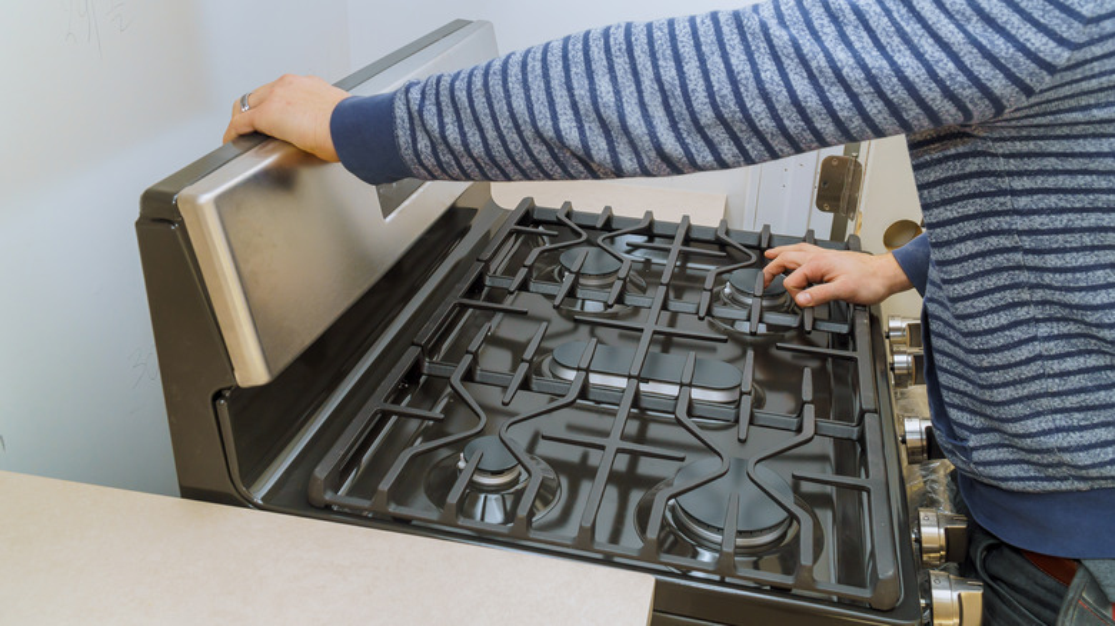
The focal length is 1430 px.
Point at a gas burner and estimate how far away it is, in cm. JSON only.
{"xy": [652, 372], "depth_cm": 146.9}
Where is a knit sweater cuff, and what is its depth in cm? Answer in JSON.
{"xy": [368, 139], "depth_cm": 126.3}
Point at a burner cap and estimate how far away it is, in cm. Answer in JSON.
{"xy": [721, 492], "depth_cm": 129.7}
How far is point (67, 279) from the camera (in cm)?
150.9
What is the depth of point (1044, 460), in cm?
126.1
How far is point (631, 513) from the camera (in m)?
1.296
